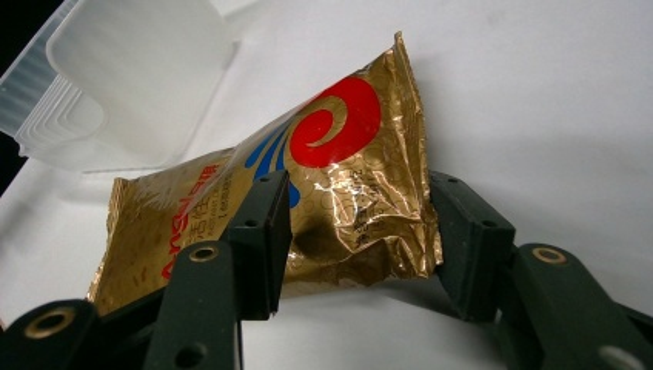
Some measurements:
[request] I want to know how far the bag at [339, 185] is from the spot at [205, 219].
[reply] roughly 6.1 cm
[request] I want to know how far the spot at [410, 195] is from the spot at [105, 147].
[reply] roughly 20.3 cm
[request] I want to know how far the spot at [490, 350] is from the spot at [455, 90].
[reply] roughly 9.4 cm
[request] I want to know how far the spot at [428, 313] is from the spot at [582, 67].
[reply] roughly 9.3 cm
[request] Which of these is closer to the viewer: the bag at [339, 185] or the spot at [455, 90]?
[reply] the bag at [339, 185]
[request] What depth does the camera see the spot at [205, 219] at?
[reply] roughly 12.6 cm
